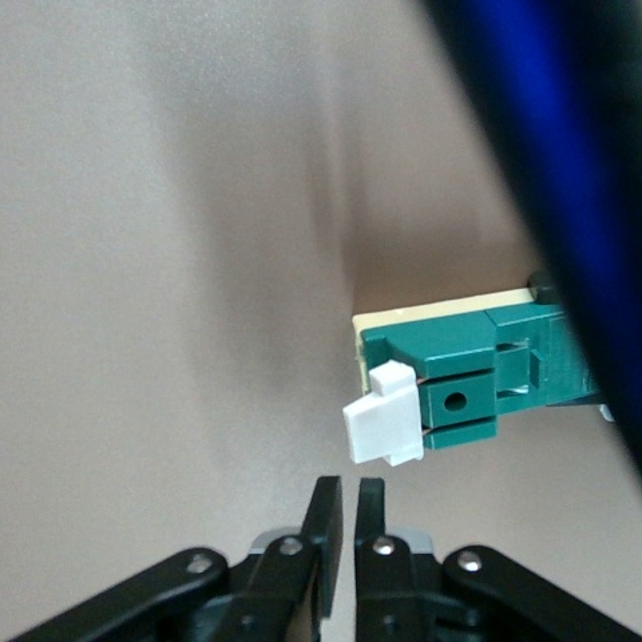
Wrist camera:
[request] Are the gripper fingertips closer than 50 millimetres to the small white block at [383, 421]?
[reply] Yes
